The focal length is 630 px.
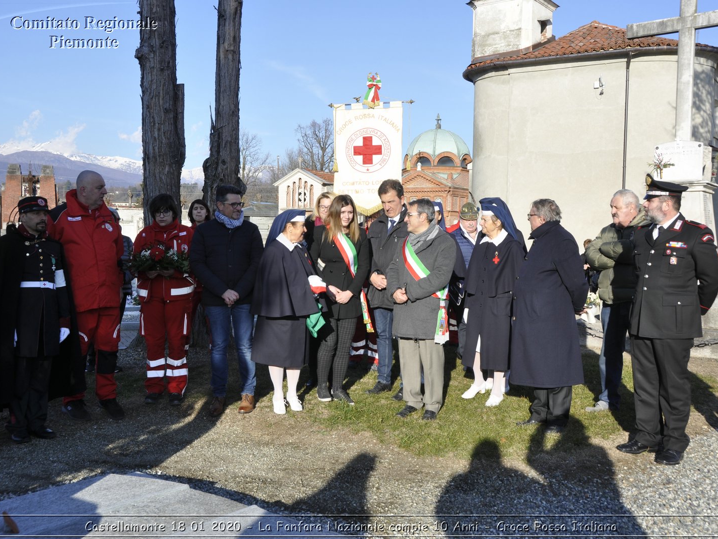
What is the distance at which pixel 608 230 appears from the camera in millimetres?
6079

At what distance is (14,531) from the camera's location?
318cm

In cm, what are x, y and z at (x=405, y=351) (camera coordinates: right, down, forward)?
(46, 81, 621)

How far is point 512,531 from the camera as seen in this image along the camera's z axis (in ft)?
12.7

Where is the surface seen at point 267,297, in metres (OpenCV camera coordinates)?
(-0.90, 0.27, 6.15)

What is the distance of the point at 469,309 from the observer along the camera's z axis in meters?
6.64

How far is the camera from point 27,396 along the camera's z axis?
5.45 meters

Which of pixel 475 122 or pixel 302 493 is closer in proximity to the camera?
pixel 302 493

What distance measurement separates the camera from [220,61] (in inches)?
353

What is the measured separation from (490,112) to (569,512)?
22206 millimetres

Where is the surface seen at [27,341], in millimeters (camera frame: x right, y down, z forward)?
(-2831, 612, 5330)

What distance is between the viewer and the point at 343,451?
524 cm

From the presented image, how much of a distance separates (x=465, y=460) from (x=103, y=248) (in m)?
3.86

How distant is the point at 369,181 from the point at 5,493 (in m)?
7.53

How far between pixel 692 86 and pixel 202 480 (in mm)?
11137

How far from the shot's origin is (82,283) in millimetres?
5876

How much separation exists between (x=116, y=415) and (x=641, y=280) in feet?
16.2

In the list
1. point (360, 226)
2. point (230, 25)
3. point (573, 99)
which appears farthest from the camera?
point (573, 99)

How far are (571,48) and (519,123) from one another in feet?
10.2

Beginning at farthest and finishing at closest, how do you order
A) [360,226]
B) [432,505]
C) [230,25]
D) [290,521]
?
[230,25] → [360,226] → [432,505] → [290,521]

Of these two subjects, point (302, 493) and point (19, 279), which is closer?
point (302, 493)

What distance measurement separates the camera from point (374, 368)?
8.24 meters

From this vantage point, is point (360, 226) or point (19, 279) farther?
point (360, 226)
